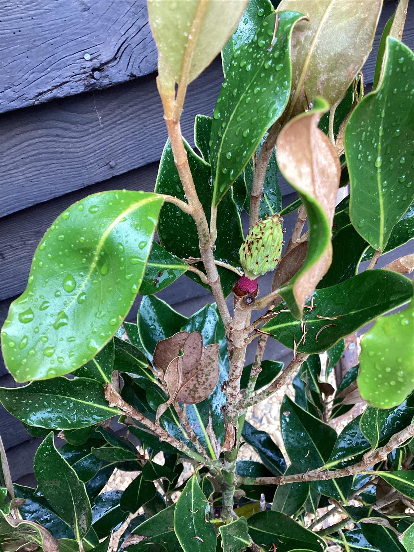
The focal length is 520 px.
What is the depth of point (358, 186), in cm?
34.3
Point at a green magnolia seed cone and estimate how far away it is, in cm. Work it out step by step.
Position in the image: (262, 247)
Endpoints: (249, 277), (276, 213)
Span in pixels = sqrt((276 - 249)^2 + (277 - 213)^2) = 69 px
Actual span: about 4.4 cm
Distance from the camera = focal length * actual span / span in pixels = 520 * 4.4 / 69 = 33.2 cm
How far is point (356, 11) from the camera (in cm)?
31.1
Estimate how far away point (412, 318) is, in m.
0.291
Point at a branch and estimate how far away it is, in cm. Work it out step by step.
Position in the image: (154, 427)
Endpoints: (105, 392), (216, 467)
Span in pixels = sqrt((216 - 105)^2 + (467 - 392)^2) = 134 px
Actual span: about 11.2 cm
Distance from the camera = focal length * actual span / span in pixels = 520 * 11.2 / 134 = 43.5 cm
